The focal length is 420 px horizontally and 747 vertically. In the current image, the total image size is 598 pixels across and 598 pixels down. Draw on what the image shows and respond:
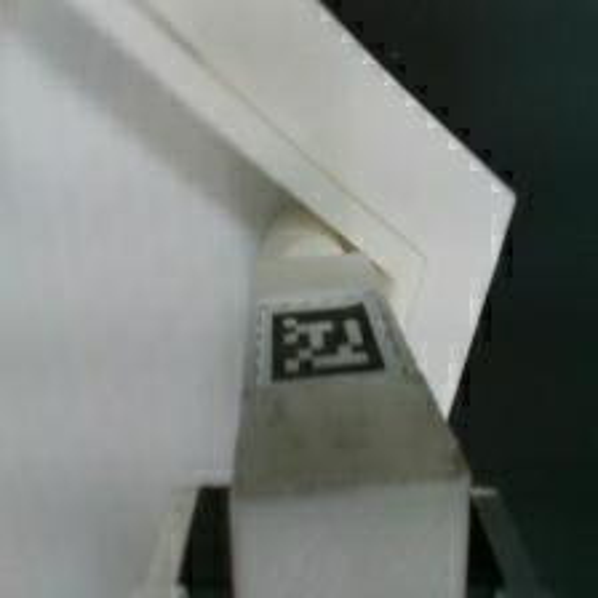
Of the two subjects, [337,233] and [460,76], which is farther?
[460,76]

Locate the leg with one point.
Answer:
(332, 401)

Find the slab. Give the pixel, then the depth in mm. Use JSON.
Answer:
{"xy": [134, 268], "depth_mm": 140}

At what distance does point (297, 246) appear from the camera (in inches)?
4.94

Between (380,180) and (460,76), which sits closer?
(380,180)

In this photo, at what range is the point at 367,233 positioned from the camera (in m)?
0.121

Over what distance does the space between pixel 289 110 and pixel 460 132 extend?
0.070m

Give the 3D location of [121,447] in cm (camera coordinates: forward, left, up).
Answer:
(15.0, 6.4, -3.0)

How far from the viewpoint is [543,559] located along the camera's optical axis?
18.3 cm

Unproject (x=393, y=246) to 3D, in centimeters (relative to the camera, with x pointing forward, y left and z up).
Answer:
(12.3, -2.6, 0.8)

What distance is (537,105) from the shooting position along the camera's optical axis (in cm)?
15.1

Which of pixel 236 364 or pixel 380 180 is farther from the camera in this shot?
pixel 236 364

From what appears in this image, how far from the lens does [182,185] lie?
13.8cm

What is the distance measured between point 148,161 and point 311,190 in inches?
2.19

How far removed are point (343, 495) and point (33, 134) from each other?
121 mm

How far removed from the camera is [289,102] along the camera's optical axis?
0.113 metres

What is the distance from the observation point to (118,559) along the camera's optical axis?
15.6 cm

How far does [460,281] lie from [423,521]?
76mm

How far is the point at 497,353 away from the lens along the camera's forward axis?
0.165 m
